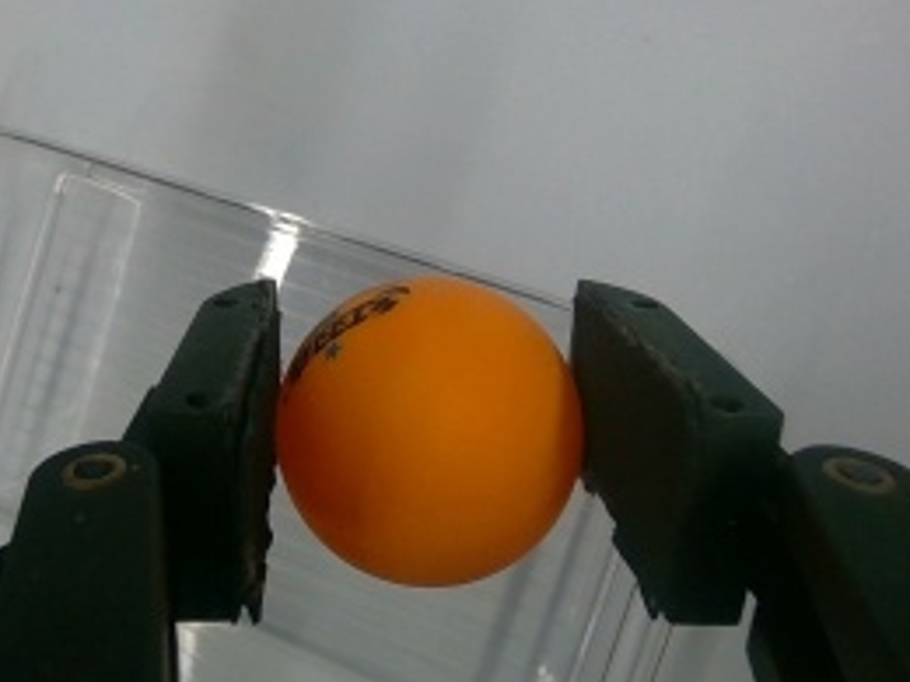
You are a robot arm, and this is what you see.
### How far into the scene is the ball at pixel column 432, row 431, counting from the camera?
The depth is 3.0 in.

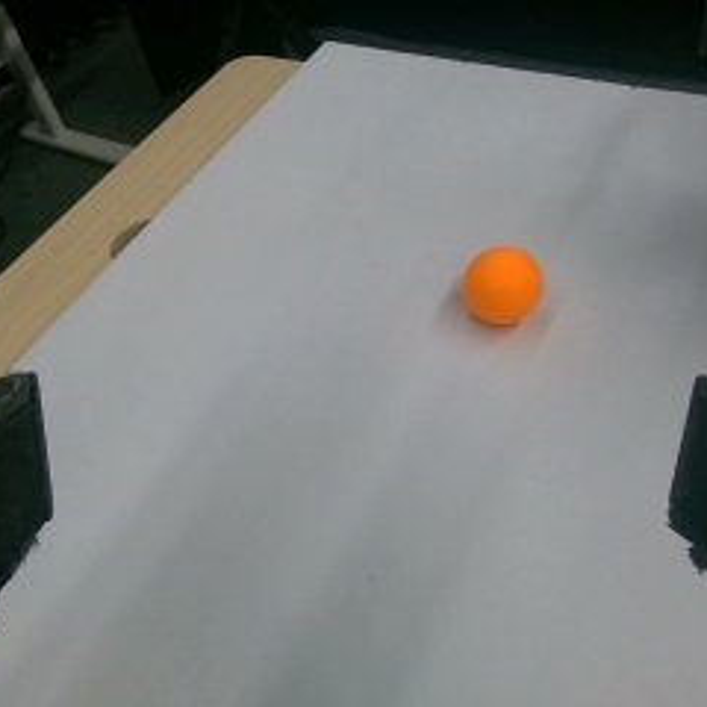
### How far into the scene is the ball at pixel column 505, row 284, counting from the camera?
The depth is 12.4 in.

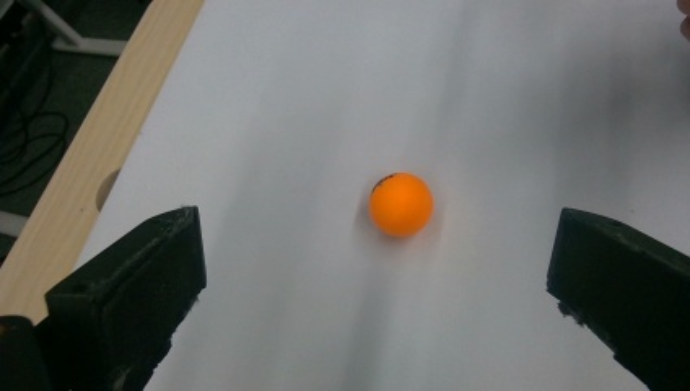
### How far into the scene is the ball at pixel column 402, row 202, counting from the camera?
The depth is 8.2 in.

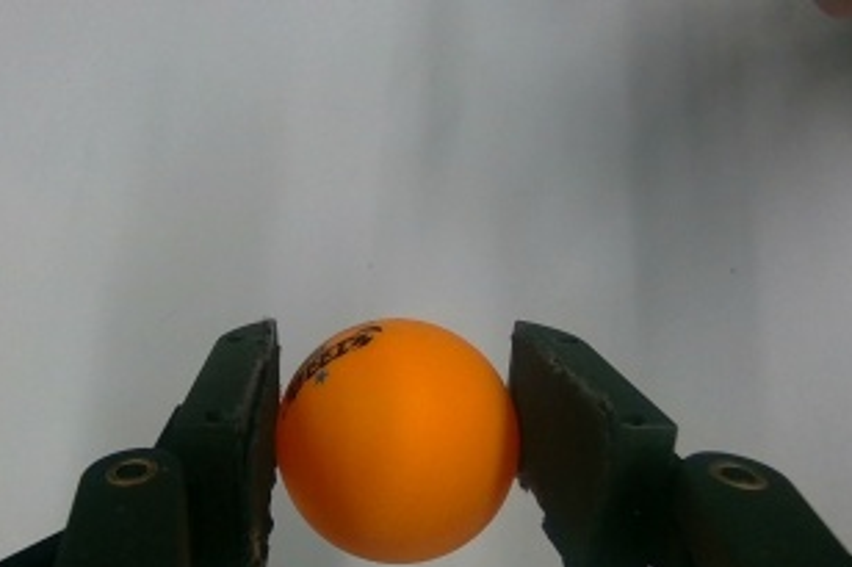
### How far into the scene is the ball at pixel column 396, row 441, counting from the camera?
The depth is 2.9 in.

